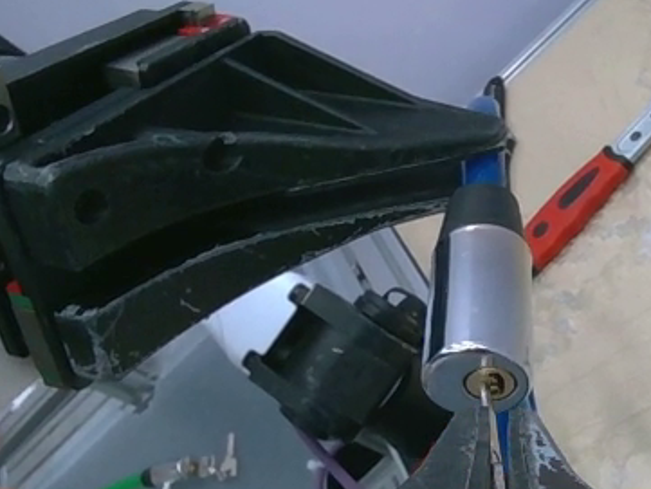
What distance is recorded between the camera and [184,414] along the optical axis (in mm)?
753

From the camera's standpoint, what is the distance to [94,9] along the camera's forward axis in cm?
63.8

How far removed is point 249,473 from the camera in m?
0.65

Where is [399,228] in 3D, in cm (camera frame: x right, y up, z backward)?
(6.5, 1.4, -68.8)

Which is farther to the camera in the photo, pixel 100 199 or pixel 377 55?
pixel 377 55

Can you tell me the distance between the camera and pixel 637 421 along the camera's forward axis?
0.45m

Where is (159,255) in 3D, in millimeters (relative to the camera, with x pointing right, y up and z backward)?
(-38, -3, -202)

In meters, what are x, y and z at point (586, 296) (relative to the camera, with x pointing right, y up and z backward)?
(0.178, -0.035, -0.515)

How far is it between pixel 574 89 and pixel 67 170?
0.53 meters

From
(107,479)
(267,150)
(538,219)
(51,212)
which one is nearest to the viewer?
(51,212)

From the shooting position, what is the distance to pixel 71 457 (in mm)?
852

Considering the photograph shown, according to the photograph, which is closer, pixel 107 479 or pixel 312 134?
pixel 312 134

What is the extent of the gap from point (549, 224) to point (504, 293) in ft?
1.31

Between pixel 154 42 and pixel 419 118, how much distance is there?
7.3 centimetres

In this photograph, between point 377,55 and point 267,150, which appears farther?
point 377,55

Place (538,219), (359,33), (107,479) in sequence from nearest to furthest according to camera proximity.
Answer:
(538,219), (359,33), (107,479)

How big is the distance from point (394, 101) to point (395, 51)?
0.50 metres

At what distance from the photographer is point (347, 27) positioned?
693 millimetres

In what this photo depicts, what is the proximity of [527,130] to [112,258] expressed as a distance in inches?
19.63

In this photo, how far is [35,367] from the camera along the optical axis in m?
0.21

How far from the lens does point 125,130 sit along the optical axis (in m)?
0.20

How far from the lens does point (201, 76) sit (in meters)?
0.22

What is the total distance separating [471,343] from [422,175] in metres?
0.07
